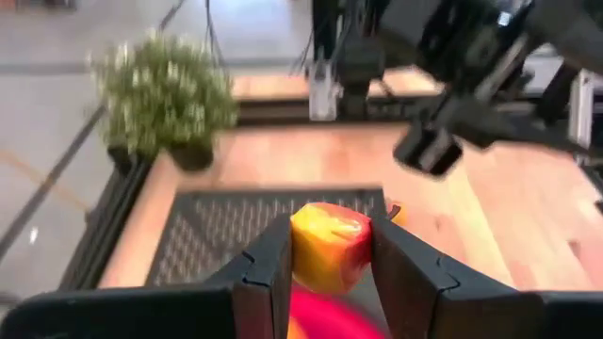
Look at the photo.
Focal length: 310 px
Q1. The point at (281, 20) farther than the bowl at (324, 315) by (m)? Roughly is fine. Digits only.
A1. 2.5

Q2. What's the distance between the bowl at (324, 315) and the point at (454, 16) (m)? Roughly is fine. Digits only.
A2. 0.2

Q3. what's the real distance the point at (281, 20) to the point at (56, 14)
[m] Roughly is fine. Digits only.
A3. 2.3

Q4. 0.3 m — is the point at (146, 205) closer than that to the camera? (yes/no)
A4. no

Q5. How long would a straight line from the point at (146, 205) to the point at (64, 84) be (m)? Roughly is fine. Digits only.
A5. 2.4

